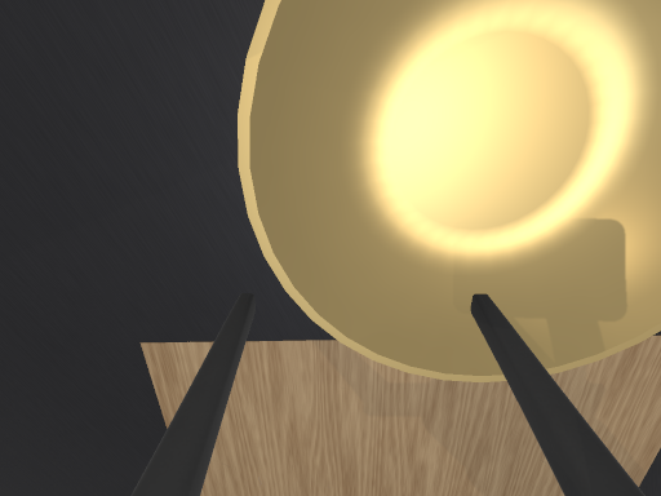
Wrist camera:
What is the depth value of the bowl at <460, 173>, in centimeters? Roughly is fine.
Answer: 14cm, roughly.
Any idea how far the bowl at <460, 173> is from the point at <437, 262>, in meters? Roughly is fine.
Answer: The distance is about 0.03m.
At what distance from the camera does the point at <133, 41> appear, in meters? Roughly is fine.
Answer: Roughly 0.12m.
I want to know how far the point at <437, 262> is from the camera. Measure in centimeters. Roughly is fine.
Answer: Depth: 15cm.
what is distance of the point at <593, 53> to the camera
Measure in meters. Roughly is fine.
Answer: Around 0.12m.
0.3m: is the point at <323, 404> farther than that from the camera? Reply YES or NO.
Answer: NO
